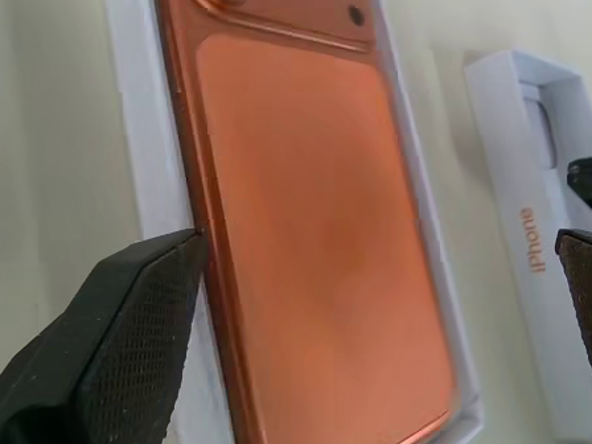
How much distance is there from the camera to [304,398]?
4.64 inches

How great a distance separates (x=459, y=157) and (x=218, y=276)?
0.154m

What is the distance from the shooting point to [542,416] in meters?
0.232

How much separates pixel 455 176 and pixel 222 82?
136 mm

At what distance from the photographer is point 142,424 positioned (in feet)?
0.242

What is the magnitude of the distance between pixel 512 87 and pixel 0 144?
215 millimetres

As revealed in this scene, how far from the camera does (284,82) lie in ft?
0.449

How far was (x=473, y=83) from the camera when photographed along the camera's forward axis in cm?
24.8

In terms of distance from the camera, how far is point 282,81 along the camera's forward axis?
0.136 metres

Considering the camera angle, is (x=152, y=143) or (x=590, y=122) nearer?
(x=152, y=143)

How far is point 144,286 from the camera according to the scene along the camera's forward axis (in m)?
0.075

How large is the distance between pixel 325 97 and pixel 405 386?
8.3 cm

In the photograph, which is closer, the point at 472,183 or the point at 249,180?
the point at 249,180

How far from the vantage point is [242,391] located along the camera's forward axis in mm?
110

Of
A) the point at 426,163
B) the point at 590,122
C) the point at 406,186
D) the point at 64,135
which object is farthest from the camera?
the point at 590,122

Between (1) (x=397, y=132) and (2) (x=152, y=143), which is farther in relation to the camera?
(1) (x=397, y=132)

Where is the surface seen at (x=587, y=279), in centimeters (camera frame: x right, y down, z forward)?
(5.2, 1.0, 8.9)

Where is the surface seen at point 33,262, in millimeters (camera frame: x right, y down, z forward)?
(-54, 8, 112)

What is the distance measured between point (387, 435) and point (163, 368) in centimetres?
7.3

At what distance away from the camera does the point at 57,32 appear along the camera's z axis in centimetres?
12.3

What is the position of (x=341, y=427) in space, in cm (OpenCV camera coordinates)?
(1.1, 4.8, 12.3)

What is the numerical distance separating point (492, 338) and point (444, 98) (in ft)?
0.358

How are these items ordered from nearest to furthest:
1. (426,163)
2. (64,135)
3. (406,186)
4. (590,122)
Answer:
(64,135)
(406,186)
(426,163)
(590,122)
